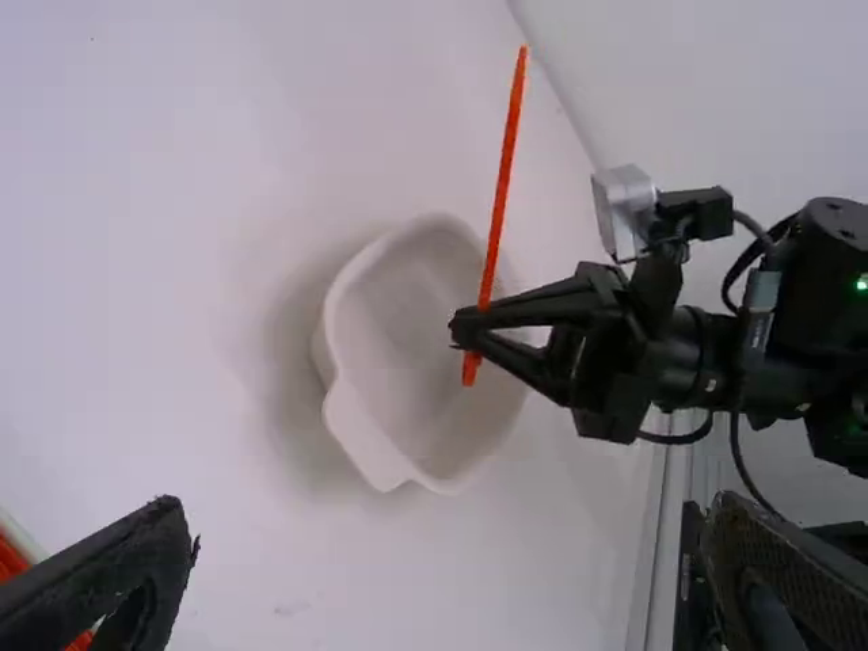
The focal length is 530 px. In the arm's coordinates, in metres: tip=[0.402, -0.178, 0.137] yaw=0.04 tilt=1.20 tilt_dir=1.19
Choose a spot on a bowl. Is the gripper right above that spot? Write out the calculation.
Bowl: at (356, 408)
Going straight down, the gripper lands at: (123, 595)
Gap right in the picture ~ 0.067 m
Gap up in the picture ~ 0.082 m
Picture right, in the arm's axes = (cos(yaw), sin(yaw)) = (cos(0.04), sin(0.04)) = (0.999, 0.040)
Picture up, in the arm's axes = (-sin(yaw), cos(yaw)) = (-0.040, 0.999)
Move = gap right * picture right + gap up * picture up = 0.067 * (0.999, 0.040) + 0.082 * (-0.040, 0.999) = (0.064, 0.085) m
Goal = tip + move = (0.402, -0.178) + (0.064, 0.085) = (0.466, -0.093) m
Length of the move = sqrt(0.064**2 + 0.085**2) = 0.106 m
Lined up (within 0.02 m)? 0.106 >= 0.02, so no
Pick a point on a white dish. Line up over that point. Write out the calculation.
White dish: at (356, 449)
Going straight down, the gripper lands at: (123, 595)
Gap right in the picture ~ 0.071 m
Gap up in the picture ~ 0.064 m
Picture right, in the arm's axes = (cos(yaw), sin(yaw)) = (cos(0.04), sin(0.04)) = (0.999, 0.040)
Picture up, in the arm's axes = (-sin(yaw), cos(yaw)) = (-0.040, 0.999)
Move = gap right * picture right + gap up * picture up = 0.071 * (0.999, 0.040) + 0.064 * (-0.040, 0.999) = (0.068, 0.067) m
Goal = tip + move = (0.402, -0.178) + (0.068, 0.067) = (0.470, -0.111) m
Length of the move = sqrt(0.068**2 + 0.067**2) = 0.095 m
Already lined up (within 0.02 m)? 0.095 >= 0.02, so no
